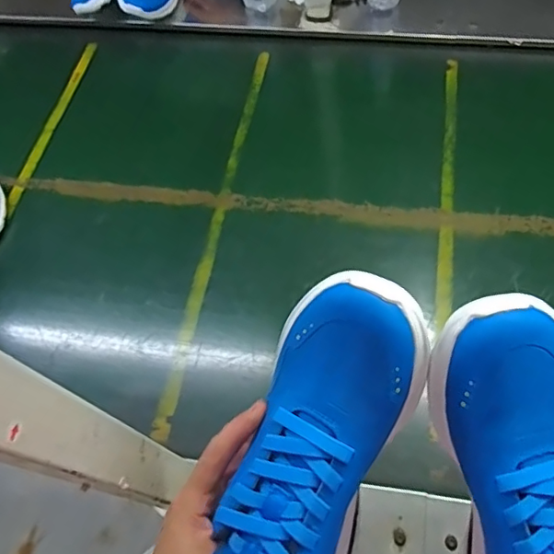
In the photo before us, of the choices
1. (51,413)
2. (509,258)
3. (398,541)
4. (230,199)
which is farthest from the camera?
(230,199)

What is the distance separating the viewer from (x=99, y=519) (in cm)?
64.6

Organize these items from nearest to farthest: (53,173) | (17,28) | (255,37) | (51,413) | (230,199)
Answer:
(51,413) < (230,199) < (53,173) < (255,37) < (17,28)

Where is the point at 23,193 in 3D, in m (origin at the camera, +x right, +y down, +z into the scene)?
(-0.425, -0.143, 0.960)

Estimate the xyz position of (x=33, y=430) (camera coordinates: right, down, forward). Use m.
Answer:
(-0.122, 0.077, 0.291)

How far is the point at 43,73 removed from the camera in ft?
3.69

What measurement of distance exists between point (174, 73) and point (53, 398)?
96.3 cm

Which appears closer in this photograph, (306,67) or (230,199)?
(230,199)

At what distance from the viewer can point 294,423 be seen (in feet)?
1.03

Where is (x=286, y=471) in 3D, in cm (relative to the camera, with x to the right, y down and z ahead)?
(0.6, 10.9, 30.9)

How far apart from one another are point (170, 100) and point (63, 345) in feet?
1.84

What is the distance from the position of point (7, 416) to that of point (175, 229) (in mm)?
626

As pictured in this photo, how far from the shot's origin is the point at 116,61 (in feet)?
3.67

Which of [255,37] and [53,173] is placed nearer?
[53,173]

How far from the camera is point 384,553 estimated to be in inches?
23.10

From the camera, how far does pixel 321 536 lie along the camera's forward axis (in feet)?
0.99

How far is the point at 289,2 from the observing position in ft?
3.56

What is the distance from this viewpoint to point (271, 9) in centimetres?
108.1

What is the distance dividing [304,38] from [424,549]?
0.94 metres

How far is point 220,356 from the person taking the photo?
2.484 ft

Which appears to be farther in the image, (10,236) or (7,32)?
(7,32)

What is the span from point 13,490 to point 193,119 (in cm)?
72.8

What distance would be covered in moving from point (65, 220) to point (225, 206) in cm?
26.4
